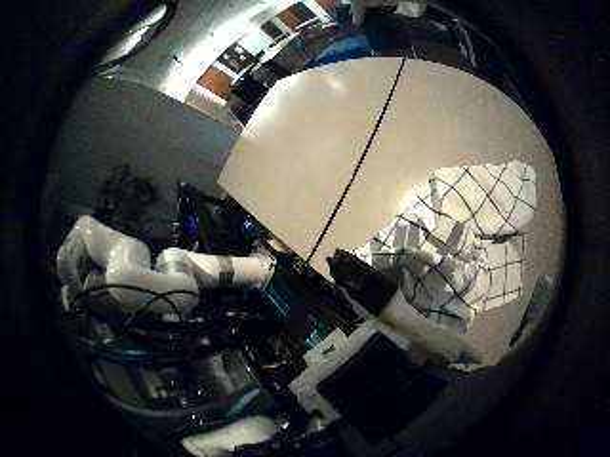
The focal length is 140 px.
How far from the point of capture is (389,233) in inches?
8.70

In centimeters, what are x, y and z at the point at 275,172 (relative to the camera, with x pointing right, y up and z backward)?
(-9.6, 18.5, -48.3)

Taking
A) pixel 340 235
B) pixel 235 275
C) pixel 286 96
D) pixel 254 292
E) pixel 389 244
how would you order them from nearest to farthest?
1. pixel 389 244
2. pixel 340 235
3. pixel 235 275
4. pixel 254 292
5. pixel 286 96

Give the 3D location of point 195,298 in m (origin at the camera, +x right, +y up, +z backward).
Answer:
(-0.228, -0.155, -0.239)

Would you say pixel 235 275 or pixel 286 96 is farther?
pixel 286 96

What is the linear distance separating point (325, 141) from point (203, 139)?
1841mm

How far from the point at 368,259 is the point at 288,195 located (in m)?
0.291

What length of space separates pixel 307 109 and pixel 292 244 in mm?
516

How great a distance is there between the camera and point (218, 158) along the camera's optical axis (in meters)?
1.686

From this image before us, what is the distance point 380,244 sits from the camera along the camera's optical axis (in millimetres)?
232

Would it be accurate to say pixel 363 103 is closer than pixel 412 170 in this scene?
No

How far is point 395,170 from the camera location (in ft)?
0.849

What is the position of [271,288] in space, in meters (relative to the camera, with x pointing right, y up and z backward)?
(-0.105, -0.213, -0.454)

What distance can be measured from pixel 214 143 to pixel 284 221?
186.9 centimetres

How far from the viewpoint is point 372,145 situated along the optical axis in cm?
29.7

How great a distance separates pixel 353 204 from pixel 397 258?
0.486 ft

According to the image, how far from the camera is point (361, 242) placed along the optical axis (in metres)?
0.275

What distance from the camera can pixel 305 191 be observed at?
382 mm

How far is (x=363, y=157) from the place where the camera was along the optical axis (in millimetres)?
313

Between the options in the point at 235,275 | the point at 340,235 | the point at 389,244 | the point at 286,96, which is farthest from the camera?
the point at 286,96

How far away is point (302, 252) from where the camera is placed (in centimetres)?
34.9

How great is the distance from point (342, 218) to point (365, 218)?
0.165 ft

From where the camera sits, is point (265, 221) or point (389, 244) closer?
point (389, 244)
